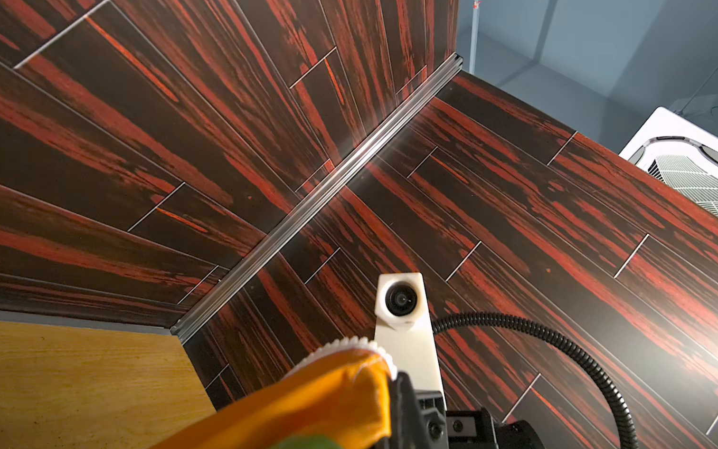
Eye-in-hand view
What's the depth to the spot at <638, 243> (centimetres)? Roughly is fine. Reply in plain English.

About 59 centimetres.

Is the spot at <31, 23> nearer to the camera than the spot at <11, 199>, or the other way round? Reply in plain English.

The spot at <31, 23> is closer to the camera.

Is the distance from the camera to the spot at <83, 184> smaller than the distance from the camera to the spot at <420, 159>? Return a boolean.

True

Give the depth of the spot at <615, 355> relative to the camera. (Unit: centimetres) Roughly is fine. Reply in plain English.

Its depth is about 54 centimetres.

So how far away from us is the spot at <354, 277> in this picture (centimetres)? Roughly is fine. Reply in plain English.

72 centimetres.

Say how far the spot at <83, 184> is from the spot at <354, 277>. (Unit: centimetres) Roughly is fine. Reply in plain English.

That's roughly 47 centimetres.

